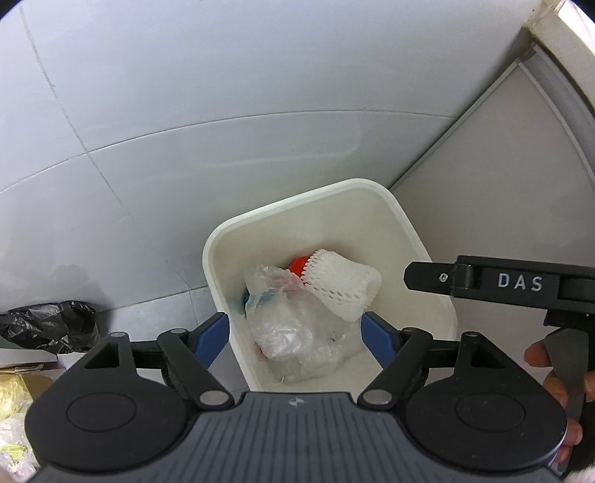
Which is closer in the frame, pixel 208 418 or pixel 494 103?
pixel 208 418

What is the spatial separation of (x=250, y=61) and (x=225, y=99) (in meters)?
0.03

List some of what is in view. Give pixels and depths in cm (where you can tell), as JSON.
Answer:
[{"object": "white rectangular bin", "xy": [405, 230], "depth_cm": 28.1}, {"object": "white foam fruit net", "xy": [342, 286]}, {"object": "grey cabinet panel", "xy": [513, 178], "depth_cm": 19.7}, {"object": "black plastic bag", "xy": [50, 325]}]

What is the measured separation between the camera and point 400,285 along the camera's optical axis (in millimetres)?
319

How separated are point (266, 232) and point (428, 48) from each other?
0.783ft

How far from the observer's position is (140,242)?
0.30m

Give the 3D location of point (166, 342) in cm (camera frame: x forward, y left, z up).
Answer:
(8.4, 4.5, -3.2)

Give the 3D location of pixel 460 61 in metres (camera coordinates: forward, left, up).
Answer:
(0.154, -0.133, 0.153)

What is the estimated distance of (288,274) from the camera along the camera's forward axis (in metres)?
0.37

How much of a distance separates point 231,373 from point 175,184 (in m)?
0.54

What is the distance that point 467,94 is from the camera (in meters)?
0.20

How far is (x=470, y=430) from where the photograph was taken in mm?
44

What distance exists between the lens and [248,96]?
0.15 meters

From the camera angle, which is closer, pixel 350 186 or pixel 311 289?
pixel 350 186

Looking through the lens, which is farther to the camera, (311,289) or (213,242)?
(311,289)

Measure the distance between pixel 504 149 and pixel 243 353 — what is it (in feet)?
1.04

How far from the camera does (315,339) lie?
0.36m

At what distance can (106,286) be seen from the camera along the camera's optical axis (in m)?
0.41
